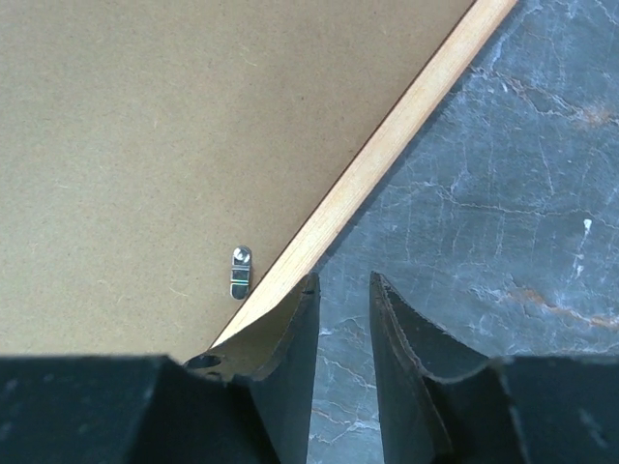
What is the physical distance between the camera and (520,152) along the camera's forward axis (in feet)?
0.666

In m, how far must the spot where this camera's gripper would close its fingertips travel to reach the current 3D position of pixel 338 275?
0.059

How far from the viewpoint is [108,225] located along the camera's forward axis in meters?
0.187

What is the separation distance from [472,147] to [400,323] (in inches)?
5.48

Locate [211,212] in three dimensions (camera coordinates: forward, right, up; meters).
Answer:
(0.188, -0.042, 0.009)

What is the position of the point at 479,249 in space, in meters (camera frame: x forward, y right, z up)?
(0.209, 0.088, -0.009)

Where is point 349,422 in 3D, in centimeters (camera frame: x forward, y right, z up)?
(21.8, 2.2, -10.1)

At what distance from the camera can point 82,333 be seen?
192 mm

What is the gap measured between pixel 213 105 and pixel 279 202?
0.050 meters

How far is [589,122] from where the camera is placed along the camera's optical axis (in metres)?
0.202

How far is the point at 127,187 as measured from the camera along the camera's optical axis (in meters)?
0.185

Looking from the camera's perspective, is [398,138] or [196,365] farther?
[398,138]

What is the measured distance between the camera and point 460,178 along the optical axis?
0.204 metres

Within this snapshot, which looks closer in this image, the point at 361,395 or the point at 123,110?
the point at 123,110

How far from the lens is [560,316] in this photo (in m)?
0.215

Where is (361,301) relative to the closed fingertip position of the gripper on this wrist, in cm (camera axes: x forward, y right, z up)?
(6.1, 1.4, -1.7)

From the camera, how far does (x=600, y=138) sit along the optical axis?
0.667 ft

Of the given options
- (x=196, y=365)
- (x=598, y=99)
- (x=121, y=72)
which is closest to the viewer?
(x=196, y=365)

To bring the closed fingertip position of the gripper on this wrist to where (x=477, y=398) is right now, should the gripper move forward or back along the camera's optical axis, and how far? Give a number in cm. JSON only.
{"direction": "back", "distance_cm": 11.1}

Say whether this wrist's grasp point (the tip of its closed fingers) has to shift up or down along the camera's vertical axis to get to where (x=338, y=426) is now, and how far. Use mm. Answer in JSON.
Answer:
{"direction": "down", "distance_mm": 85}

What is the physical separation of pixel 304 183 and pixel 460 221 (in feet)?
0.272

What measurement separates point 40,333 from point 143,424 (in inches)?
7.55

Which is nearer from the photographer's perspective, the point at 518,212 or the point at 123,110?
the point at 123,110

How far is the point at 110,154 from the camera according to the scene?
0.183 metres

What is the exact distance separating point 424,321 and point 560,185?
159mm

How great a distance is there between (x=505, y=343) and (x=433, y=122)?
124mm

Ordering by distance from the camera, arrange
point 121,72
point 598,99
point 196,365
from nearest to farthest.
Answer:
point 196,365 → point 121,72 → point 598,99
